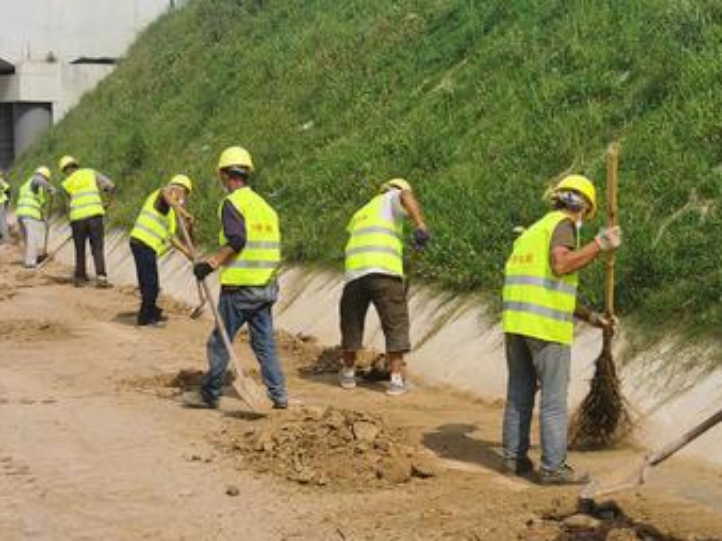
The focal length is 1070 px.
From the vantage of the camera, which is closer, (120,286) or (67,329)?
(67,329)

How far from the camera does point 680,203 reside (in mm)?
8641

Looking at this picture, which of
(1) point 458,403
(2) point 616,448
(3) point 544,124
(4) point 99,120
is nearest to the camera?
(2) point 616,448

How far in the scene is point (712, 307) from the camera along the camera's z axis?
24.5 feet

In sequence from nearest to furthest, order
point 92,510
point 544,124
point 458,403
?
1. point 92,510
2. point 458,403
3. point 544,124

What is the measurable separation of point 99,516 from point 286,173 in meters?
9.39

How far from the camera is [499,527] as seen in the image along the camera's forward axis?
5.52 m

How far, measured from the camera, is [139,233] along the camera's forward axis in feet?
41.0

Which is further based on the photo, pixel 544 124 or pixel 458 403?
pixel 544 124

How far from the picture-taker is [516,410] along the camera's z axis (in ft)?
21.9

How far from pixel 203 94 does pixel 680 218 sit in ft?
50.9

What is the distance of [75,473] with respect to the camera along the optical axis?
654 centimetres

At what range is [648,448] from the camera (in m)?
7.05

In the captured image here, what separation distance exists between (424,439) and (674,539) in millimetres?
2520

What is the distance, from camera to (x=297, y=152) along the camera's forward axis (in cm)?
1527

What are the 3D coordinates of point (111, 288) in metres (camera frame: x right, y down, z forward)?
(-3.80, 0.28, 16.17)

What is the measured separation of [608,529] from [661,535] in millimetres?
302

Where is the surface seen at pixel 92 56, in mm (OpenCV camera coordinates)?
(-9399, -7497, 37145)

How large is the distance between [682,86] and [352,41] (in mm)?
8615

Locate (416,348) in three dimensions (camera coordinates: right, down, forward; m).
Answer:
(0.50, 0.71, 9.78)

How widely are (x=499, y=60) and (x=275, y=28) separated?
10841mm

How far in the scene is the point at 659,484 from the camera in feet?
20.9

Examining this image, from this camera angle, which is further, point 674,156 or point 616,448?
point 674,156
